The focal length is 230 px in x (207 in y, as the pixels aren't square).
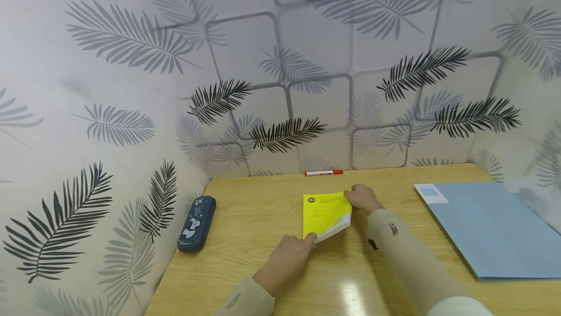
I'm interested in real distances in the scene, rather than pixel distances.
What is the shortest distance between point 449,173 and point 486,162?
11.0 centimetres

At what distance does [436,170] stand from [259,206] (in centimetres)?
62.8

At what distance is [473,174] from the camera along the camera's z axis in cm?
74.7

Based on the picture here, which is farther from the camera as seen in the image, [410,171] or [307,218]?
[410,171]

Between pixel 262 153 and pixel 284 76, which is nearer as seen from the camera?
pixel 284 76

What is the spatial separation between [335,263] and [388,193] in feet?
1.020

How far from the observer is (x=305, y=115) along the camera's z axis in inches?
29.23

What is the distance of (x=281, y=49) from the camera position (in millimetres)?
624

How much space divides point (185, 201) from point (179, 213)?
62 millimetres

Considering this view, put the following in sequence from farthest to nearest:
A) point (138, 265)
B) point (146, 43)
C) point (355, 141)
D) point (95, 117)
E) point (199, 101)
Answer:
point (355, 141), point (199, 101), point (146, 43), point (138, 265), point (95, 117)

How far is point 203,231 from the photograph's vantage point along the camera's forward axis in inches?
26.91

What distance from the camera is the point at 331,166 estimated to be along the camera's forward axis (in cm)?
86.1

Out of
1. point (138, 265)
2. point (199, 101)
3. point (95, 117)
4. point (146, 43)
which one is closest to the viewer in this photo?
point (95, 117)

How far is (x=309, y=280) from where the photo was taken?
0.547 m

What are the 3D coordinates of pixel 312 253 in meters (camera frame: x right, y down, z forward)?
(0.089, 0.279, 0.604)

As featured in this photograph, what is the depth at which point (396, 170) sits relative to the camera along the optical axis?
2.668ft

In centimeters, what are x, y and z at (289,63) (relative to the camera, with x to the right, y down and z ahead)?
(2.7, -30.0, 64.4)

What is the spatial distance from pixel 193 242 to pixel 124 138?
0.361 metres

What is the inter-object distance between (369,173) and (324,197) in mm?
211

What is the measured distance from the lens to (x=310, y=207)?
28.37 inches

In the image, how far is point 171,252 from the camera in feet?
2.172

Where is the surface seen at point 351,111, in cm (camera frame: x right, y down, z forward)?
(23.2, -16.8, 72.8)

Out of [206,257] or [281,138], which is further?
[281,138]
